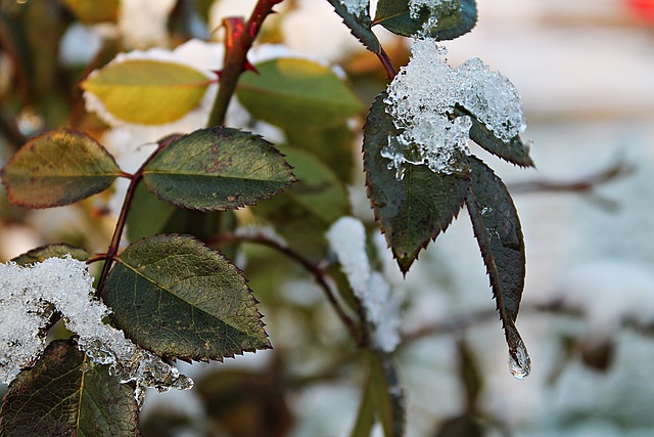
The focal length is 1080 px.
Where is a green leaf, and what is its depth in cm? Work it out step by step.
Position in the image: (501, 251)
Opposite edges: (478, 159), (523, 376)
Apparent size = √((523 − 478)² + (376 − 159)²) = 222 px
True size ≈ 3.8 cm
Distance from the camera = focal length × true size / apparent size = 1080 × 3.8 / 222 = 18.5 cm
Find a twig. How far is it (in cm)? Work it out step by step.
Position in the image: (125, 213)
Opposite edges: (98, 291), (170, 135)
Apparent size = √((170 − 98)² + (291 − 135)²) = 172 px
True size ≈ 3.2 cm
Distance from the camera = focal length × true size / apparent size = 1080 × 3.2 / 172 = 20.1 cm
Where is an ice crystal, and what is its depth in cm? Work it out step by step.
Position in the image: (437, 105)
Opposite edges: (382, 147), (512, 84)
Apparent size = √((512 − 382)² + (147 − 84)²) = 144 px
True size ≈ 2.5 cm
Distance from the camera = focal length × true size / apparent size = 1080 × 2.5 / 144 = 18.8 cm
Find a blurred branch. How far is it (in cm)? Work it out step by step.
Position in the image: (307, 266)
Opposite edges: (222, 233), (361, 333)
Apparent size = √((361 − 222)² + (333 − 233)²) = 171 px
True size ≈ 4.0 cm
Distance from the camera = focal length × true size / apparent size = 1080 × 4.0 / 171 = 25.3 cm
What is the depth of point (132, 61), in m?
0.252
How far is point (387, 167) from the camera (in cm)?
18.6
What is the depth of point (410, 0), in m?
0.199
